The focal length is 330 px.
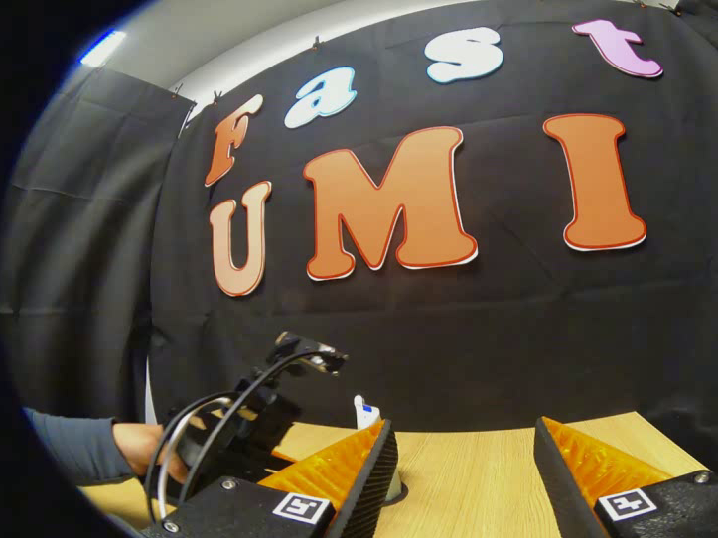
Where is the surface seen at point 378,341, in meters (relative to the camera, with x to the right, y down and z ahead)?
(0.034, 0.158, 0.599)

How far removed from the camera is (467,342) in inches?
20.17

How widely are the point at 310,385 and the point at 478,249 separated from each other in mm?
500

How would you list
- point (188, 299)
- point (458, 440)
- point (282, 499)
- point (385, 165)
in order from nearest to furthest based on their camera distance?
1. point (282, 499)
2. point (458, 440)
3. point (385, 165)
4. point (188, 299)

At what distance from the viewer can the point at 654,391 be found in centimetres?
33.6

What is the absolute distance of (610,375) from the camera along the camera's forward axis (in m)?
0.39

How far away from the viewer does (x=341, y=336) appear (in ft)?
2.11

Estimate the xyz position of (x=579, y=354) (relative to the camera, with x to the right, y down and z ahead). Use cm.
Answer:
(35.8, 16.5, 41.6)

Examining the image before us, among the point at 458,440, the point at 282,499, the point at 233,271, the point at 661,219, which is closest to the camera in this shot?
the point at 282,499

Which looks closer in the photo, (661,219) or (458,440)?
(661,219)

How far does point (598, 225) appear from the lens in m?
0.40

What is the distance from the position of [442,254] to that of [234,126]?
92.3 cm

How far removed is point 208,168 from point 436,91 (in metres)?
0.83

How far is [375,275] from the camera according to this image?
60.3cm

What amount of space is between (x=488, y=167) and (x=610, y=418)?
0.58m

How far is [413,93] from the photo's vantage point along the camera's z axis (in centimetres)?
60.1

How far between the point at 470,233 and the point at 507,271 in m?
0.10

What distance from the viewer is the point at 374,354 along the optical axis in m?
0.60

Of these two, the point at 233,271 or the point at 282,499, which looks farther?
the point at 233,271

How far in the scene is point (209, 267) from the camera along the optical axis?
2.999 feet

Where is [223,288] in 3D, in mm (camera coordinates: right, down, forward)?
(-398, 55, 862)

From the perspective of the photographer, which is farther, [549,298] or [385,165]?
[385,165]

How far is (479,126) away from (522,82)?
155 millimetres
